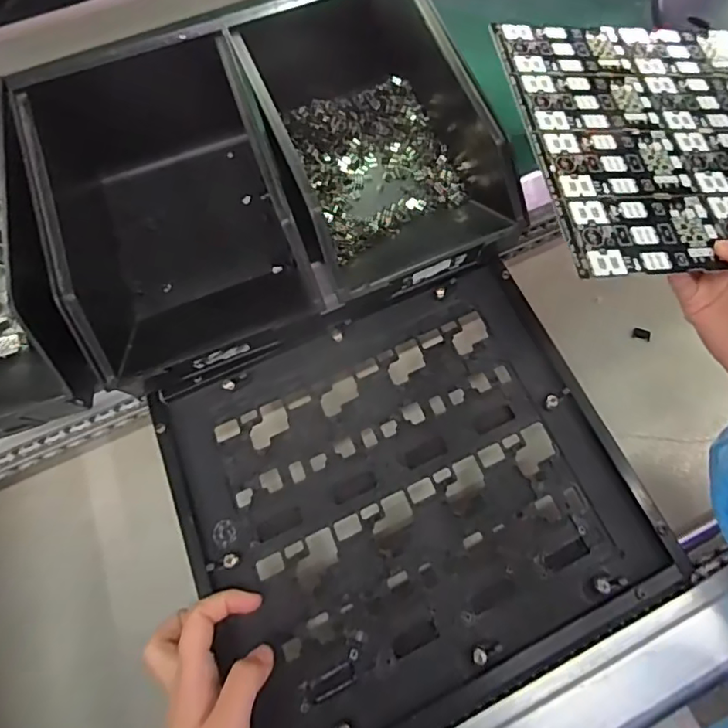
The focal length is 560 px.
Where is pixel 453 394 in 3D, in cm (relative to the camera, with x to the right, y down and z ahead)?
(7.0, 1.9, 44.1)

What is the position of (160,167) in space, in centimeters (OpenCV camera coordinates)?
(-18.3, -18.1, 49.8)

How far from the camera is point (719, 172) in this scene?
352mm

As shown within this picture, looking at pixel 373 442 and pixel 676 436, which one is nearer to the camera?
pixel 373 442

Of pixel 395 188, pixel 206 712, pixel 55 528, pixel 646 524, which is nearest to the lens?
pixel 206 712

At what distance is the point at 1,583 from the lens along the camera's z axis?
0.526 meters

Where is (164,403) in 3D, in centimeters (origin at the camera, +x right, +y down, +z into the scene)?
(-14.9, 2.5, 44.9)

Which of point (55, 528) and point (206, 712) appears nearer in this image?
point (206, 712)

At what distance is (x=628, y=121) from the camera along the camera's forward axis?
36.4 centimetres

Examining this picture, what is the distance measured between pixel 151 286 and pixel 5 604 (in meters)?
0.284

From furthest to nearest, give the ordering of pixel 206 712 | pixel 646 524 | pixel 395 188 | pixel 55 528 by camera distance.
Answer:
pixel 55 528 > pixel 395 188 > pixel 646 524 > pixel 206 712

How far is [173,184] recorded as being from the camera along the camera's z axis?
0.495 meters

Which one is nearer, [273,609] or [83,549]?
[273,609]

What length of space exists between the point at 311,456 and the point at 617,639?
0.761 ft

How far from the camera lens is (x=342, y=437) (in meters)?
0.438

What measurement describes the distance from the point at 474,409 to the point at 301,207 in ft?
0.660

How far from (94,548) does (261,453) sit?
0.650 ft

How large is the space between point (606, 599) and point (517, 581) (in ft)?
0.186

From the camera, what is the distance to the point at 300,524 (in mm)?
423

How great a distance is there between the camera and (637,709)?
36.2cm

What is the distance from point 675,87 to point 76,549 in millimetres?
616

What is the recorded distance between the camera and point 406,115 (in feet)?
1.617

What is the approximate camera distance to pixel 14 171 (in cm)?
37.0
